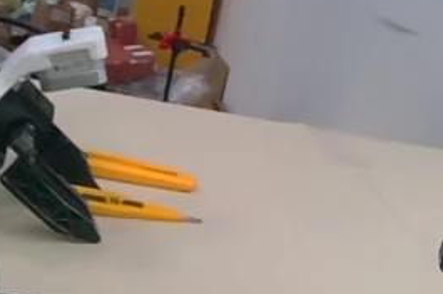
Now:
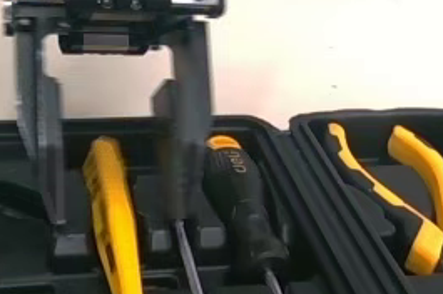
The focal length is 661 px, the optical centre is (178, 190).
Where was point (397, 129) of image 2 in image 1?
out of view
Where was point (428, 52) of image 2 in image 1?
[426, 281]
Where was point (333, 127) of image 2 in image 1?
out of view
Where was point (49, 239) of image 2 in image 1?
out of view
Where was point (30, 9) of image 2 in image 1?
moved
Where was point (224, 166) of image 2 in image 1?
out of view
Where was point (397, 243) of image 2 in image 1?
out of view
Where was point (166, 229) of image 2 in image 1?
out of view
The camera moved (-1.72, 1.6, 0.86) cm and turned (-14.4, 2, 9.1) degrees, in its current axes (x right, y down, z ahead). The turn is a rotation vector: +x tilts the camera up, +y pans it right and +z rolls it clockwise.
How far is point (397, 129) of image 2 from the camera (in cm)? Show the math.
In image 1: out of view, so can't triangulate
Depth by eye ≈ 31.5 cm
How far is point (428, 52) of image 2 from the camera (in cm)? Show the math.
In image 1: (426, 281)
Lens distortion: small
Without the rotation = (426, 281) rotated by (14.4, -2, -9.1) degrees = (399, 76)
Disparity in x = 399 − 428 = -29 px
Pixels from centre = 399 − 178 = 221 px
Depth = (focal length × move right − pixels from centre × move ahead) / disparity = (661 × (-1.72) − 221 × 0.86) / (-29) = (-1136.92 − 190.06) / (-29) = -1326.98 / (-29) = 45.8 cm
